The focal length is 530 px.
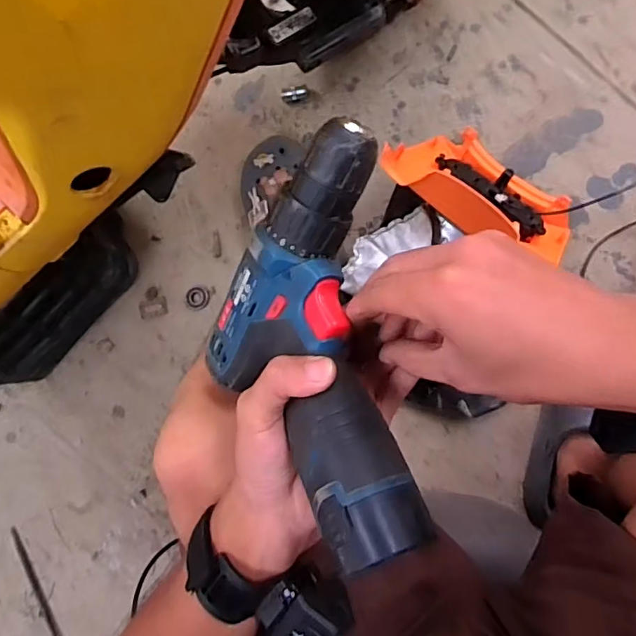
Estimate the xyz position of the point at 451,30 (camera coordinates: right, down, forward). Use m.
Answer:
(0.194, -0.416, 0.751)

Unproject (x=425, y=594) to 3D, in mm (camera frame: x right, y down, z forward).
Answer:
(99, 254, 485)

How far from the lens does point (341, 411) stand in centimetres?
27.2

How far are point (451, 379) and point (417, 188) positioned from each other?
0.427 meters

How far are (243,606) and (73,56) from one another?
362 mm

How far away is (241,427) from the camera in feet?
0.956

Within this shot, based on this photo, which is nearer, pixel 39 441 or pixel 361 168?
pixel 361 168

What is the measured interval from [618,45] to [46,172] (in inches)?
29.25

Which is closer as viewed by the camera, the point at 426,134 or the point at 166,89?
the point at 166,89

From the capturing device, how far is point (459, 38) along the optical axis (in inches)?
29.48

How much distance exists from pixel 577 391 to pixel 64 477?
0.765 m

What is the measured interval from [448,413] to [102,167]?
1.686ft

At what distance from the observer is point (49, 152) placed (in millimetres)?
433

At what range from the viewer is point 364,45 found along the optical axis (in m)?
0.776

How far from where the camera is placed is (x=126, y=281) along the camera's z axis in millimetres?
764

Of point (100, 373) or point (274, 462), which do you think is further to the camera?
point (100, 373)

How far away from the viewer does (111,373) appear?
0.791 m

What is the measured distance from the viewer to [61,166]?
0.456 meters

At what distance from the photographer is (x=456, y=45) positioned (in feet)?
2.458

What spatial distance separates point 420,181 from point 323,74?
0.886 ft

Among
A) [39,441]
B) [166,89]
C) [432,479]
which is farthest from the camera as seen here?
[39,441]

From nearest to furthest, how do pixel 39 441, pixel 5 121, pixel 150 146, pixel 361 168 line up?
pixel 361 168 → pixel 5 121 → pixel 150 146 → pixel 39 441

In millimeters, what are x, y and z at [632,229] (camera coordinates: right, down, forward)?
(419, -117, 688)
